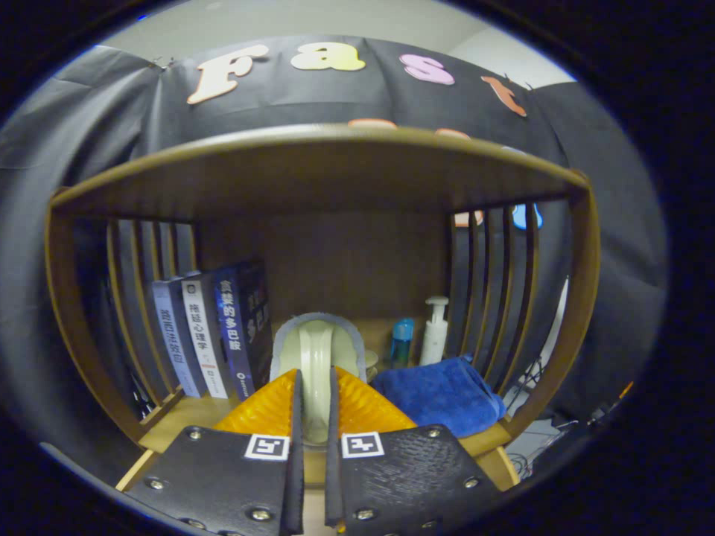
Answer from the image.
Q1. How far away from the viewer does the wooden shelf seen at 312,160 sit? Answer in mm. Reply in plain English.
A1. About 167 mm from the camera.

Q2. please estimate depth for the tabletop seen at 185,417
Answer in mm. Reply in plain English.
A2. Close to 244 mm.

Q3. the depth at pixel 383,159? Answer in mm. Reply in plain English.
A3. Its depth is about 171 mm.

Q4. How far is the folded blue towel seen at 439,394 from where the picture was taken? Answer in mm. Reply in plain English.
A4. The depth is 302 mm.

